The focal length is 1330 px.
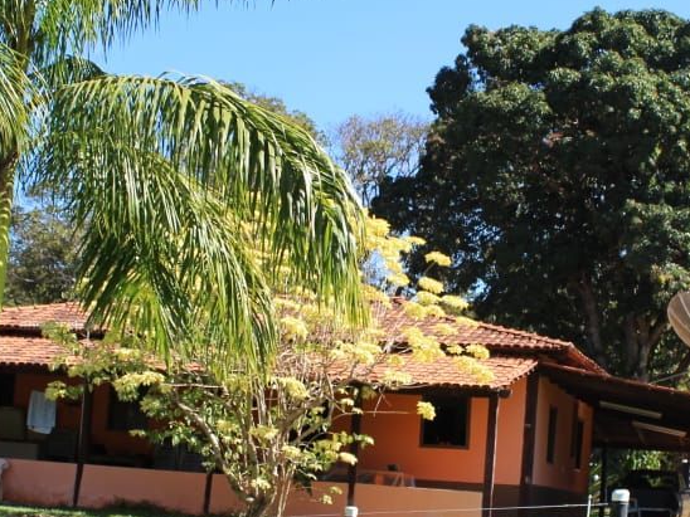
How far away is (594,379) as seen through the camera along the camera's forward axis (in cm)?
2195

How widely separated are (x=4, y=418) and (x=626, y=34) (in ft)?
57.4

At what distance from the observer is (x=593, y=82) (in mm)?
31357

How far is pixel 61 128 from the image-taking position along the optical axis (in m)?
8.78

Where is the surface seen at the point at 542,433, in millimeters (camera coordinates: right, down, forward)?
(3646, 3239, 24414)

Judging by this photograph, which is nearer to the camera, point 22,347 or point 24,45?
point 24,45

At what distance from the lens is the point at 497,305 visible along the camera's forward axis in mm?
33422

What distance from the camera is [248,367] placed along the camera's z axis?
10198 millimetres

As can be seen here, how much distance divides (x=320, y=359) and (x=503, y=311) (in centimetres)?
1506

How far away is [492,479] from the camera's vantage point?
67.6ft

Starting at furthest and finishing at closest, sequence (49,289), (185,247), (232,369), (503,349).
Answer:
(49,289) → (503,349) → (232,369) → (185,247)

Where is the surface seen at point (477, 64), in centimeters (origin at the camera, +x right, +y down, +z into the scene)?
(347, -506, 3475)

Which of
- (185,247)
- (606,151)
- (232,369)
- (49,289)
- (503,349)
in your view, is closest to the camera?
(185,247)

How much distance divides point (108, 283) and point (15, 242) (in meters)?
34.8

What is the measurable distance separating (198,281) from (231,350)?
58 cm

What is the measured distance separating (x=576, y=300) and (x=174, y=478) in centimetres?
1496

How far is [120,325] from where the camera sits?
979 cm

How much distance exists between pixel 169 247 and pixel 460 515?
12675 millimetres

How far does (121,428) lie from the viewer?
25371 mm

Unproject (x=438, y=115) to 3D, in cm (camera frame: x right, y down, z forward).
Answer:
(256, -391, 3630)

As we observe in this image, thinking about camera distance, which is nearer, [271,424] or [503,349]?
[271,424]

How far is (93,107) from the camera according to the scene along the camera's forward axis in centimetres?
867

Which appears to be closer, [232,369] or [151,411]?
[232,369]
